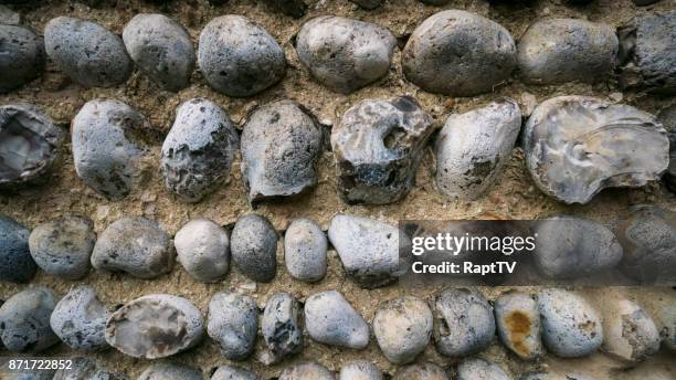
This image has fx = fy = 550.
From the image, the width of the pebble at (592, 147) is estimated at 155 millimeters.
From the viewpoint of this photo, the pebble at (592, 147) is 592 millimeters away.
